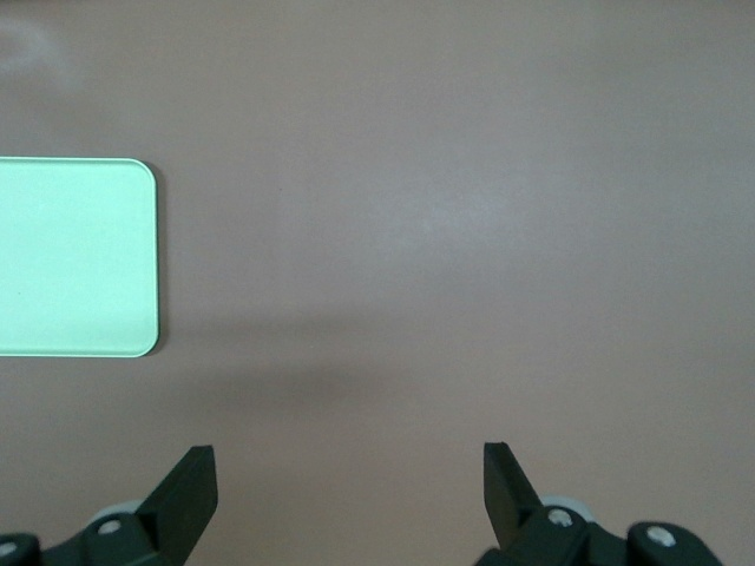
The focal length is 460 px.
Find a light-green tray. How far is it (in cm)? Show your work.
Location: (77, 217)
Opposite edges: (79, 159), (79, 355)
Apparent span = 355 − 159 = 196 px
Real span ≈ 26.4 cm
Distance from the camera = focal length × real span / apparent span = 460 × 26.4 / 196 = 62.0 cm
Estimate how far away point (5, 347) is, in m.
0.62
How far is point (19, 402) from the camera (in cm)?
62.3
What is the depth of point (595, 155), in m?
0.61
